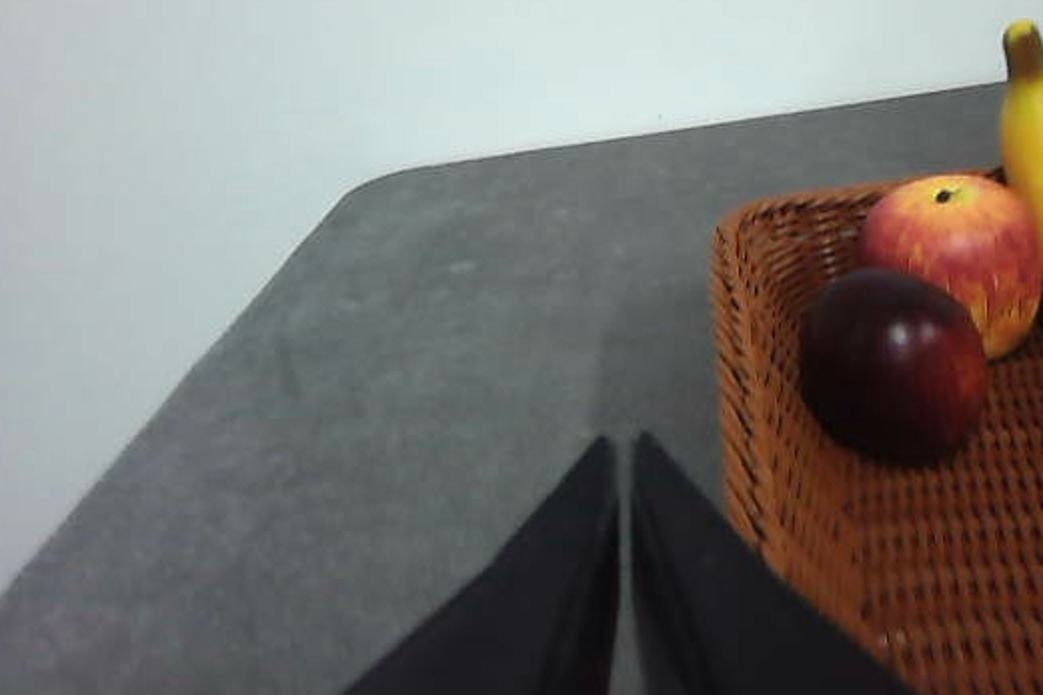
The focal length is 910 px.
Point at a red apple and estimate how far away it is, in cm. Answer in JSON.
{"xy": [955, 231], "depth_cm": 34.0}
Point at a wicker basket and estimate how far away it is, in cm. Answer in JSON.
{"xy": [1031, 573], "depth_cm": 27.0}
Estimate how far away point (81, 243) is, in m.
0.76
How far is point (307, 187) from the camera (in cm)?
74.6
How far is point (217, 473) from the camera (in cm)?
40.2
